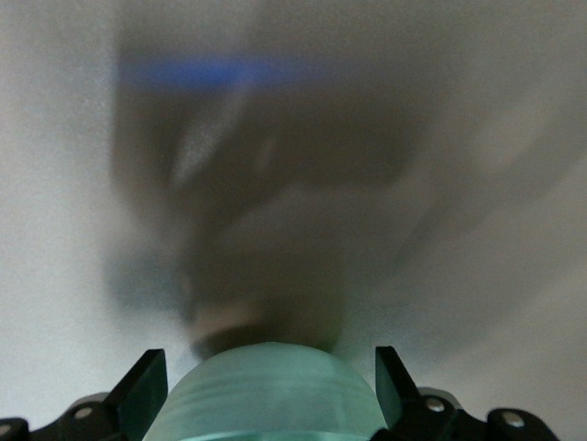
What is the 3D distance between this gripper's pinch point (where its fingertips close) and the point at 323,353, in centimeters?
2.6

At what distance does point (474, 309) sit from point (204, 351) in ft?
0.48

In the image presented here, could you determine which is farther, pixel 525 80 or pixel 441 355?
pixel 441 355

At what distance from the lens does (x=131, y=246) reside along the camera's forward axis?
0.14 metres

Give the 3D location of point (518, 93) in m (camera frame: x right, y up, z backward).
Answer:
(0.068, 0.039, -0.107)

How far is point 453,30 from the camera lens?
95mm

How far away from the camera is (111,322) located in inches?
6.86

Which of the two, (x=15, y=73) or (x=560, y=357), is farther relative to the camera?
(x=560, y=357)

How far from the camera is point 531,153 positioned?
12.2 cm

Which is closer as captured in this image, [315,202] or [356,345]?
[315,202]

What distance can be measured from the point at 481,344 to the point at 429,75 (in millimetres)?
170

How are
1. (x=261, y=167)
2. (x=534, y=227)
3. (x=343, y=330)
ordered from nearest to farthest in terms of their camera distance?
(x=261, y=167) < (x=534, y=227) < (x=343, y=330)

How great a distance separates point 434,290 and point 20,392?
251 millimetres

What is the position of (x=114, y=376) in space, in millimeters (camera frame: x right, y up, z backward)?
(-108, -91, -209)

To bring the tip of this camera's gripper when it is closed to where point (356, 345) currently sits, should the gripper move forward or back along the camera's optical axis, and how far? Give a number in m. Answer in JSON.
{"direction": "forward", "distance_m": 0.035}

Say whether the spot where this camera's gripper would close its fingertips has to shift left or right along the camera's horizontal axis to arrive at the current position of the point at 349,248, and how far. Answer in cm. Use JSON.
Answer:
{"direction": "right", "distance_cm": 3.3}

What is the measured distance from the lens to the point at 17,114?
0.342 feet

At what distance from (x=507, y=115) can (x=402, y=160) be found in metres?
0.04

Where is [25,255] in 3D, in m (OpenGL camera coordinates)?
(-0.109, -0.014, -0.142)

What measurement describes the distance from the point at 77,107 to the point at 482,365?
252 mm

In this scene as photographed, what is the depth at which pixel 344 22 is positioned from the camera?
0.303 feet

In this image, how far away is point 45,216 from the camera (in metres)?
0.13

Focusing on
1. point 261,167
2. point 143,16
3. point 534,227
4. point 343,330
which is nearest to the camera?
point 143,16

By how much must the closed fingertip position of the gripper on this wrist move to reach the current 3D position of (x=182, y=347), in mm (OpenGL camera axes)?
(-51, -8, -28)

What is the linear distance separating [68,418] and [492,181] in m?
0.16

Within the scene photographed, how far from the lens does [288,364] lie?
0.502 feet

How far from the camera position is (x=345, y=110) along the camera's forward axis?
107mm
